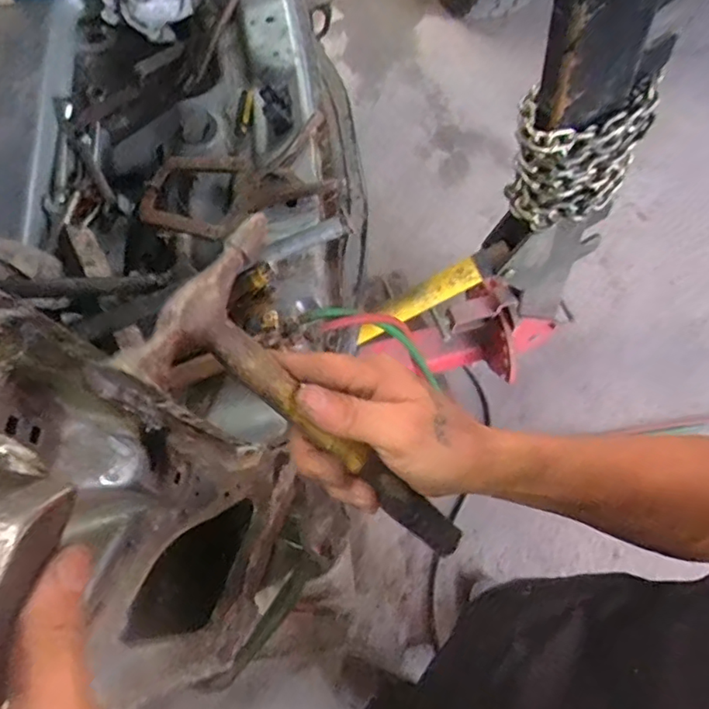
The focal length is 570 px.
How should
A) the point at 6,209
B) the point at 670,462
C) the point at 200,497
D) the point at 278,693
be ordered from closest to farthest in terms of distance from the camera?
the point at 670,462
the point at 200,497
the point at 6,209
the point at 278,693

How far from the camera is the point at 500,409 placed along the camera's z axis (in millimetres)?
1500

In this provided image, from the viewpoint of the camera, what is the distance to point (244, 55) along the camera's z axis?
0.957 metres

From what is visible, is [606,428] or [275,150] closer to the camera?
[275,150]

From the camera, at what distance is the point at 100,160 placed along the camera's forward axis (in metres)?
0.966

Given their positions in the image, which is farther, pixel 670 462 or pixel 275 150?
pixel 275 150

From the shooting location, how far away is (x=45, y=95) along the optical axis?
39.44 inches

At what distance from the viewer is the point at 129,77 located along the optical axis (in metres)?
1.047

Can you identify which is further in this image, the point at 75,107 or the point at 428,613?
the point at 428,613

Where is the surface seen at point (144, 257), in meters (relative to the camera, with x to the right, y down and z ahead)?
(-0.325, -0.150, 0.885)

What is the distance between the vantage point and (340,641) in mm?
1282

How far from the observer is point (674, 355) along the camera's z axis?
1604 mm

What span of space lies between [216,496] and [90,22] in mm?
1038

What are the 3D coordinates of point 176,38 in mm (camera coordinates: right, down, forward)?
(-320, -568, 1027)

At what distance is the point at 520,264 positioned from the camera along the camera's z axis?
1.081 metres

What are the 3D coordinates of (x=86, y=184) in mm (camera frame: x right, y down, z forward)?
(-442, -281, 942)

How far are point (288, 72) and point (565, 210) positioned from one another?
50.8 cm

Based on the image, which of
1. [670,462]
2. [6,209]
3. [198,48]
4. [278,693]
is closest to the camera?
[670,462]

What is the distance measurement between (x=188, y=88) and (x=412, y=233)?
929mm

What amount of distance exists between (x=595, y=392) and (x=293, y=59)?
44.01 inches

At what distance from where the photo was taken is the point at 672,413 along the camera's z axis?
1541mm

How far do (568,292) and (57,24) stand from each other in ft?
4.455

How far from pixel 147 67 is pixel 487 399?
107.3 cm
